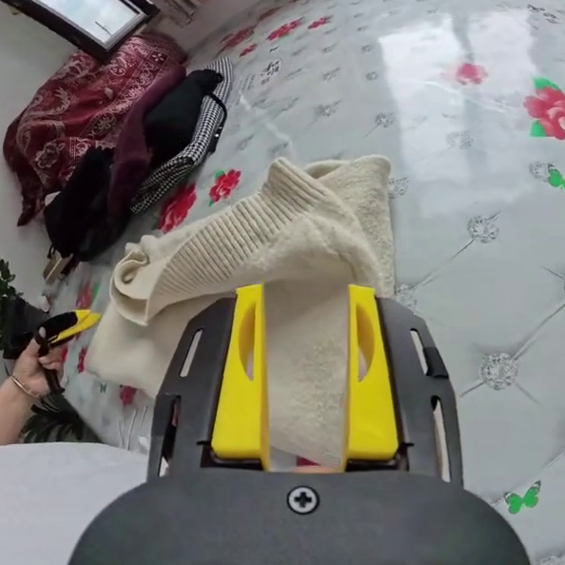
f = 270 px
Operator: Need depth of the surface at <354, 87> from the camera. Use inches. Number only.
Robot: 16.2
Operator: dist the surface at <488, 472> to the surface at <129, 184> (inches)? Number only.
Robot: 30.2
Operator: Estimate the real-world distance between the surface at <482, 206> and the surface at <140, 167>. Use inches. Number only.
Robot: 24.0
